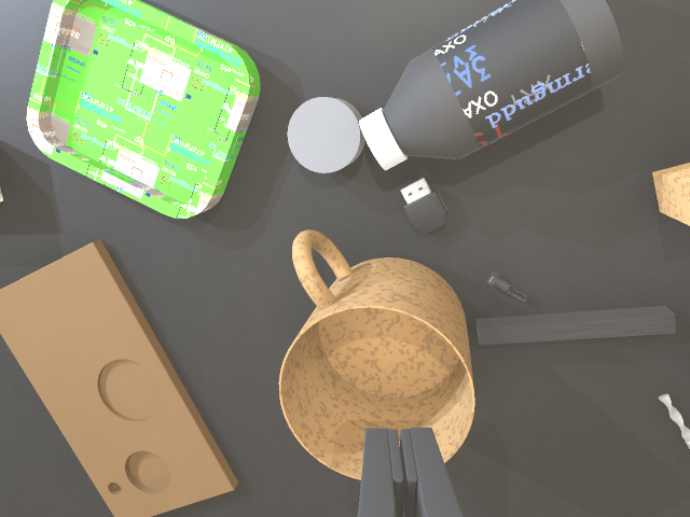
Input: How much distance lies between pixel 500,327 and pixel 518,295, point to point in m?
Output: 0.022 meters
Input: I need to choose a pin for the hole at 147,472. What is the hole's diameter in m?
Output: 0.036 meters
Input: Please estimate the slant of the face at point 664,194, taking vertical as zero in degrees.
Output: 0 degrees
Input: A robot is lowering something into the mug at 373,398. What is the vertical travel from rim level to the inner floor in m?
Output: 0.083 meters
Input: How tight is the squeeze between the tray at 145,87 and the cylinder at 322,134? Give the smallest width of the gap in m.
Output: 0.028 meters
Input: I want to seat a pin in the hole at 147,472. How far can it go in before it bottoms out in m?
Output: 0.005 meters
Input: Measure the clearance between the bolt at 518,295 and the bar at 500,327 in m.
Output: 0.010 meters
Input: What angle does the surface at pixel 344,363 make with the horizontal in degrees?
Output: 0 degrees
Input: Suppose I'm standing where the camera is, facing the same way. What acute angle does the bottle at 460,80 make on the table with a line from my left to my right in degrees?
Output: 29 degrees
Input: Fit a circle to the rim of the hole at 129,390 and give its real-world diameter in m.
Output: 0.049 meters
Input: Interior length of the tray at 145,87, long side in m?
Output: 0.110 meters
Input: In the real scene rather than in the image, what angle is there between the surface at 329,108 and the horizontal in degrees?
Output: 0 degrees
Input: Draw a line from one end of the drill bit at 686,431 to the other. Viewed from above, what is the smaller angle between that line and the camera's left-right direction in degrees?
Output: 55 degrees
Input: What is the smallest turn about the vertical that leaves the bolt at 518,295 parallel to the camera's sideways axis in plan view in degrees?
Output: 31 degrees
